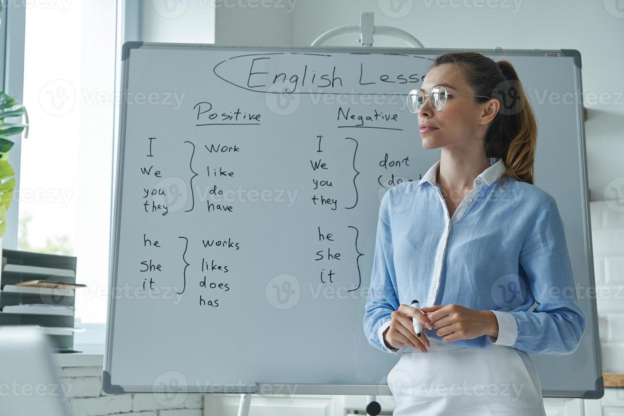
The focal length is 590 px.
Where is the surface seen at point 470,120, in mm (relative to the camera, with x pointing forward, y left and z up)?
(1416, -383, 211)

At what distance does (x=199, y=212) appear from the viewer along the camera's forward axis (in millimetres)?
1615

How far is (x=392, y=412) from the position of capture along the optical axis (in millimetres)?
2260

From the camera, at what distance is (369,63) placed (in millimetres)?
1684

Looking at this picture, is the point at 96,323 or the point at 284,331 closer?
the point at 284,331

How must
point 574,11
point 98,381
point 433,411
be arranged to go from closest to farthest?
point 433,411, point 98,381, point 574,11

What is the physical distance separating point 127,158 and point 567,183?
4.01 feet

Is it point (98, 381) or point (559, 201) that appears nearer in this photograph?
point (559, 201)

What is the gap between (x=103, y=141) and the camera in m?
2.45

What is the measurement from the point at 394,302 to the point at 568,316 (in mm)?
397

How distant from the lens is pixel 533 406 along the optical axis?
121 cm

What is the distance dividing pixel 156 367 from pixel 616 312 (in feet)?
5.59

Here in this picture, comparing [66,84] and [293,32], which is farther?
[293,32]

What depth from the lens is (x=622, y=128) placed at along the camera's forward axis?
232 cm

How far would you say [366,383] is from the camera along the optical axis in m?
1.54

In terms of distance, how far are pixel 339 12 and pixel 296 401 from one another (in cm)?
179

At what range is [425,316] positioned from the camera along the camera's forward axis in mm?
1224

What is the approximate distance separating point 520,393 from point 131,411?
151 centimetres

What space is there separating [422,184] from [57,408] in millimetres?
1173

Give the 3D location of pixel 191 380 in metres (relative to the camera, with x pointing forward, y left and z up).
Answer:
(1.54, 0.31, -0.45)

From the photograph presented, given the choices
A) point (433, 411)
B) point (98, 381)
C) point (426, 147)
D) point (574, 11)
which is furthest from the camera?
point (574, 11)

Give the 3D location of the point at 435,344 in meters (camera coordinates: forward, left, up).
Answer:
(1.28, -0.27, -0.30)

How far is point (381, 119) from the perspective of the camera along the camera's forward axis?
1.66 meters
